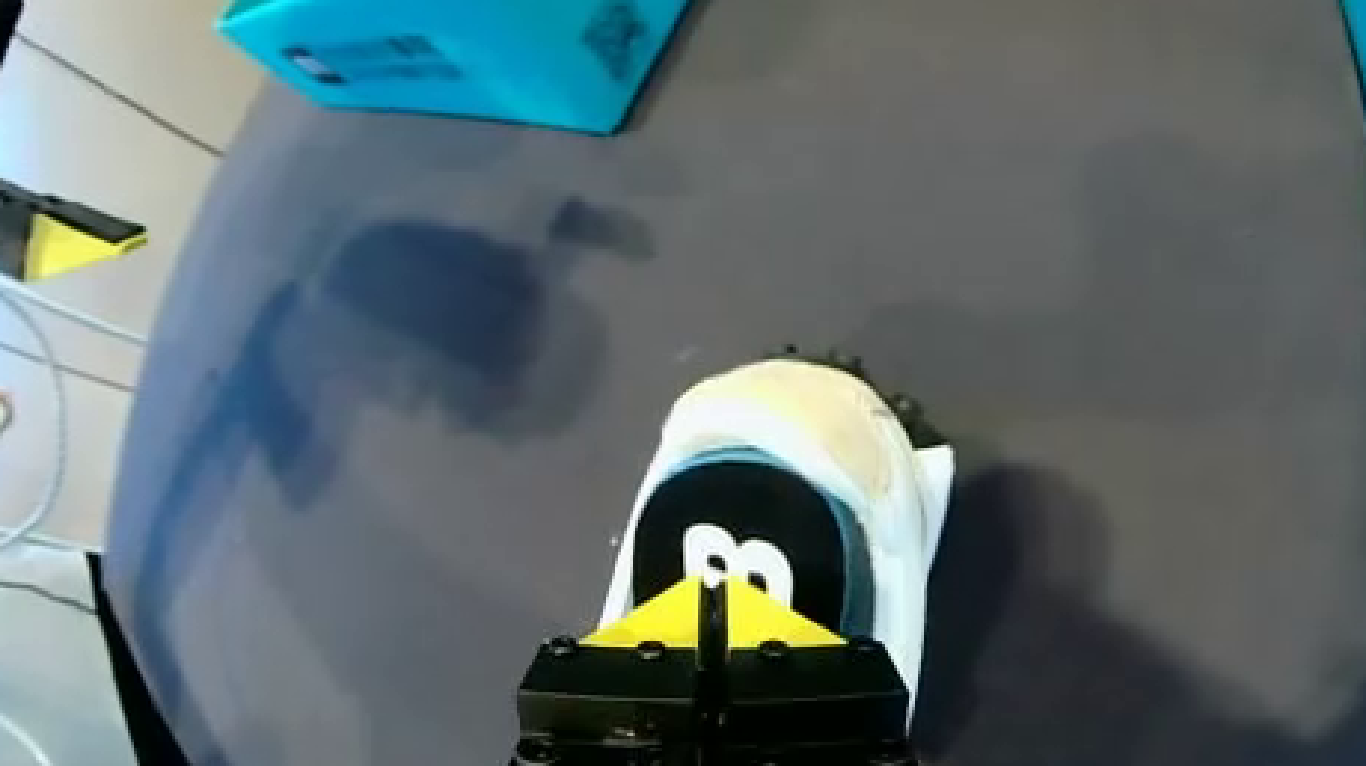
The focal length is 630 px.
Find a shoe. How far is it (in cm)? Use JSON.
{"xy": [788, 482], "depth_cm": 13.8}
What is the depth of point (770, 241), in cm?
27.3
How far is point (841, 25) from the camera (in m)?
0.293
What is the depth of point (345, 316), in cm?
36.4
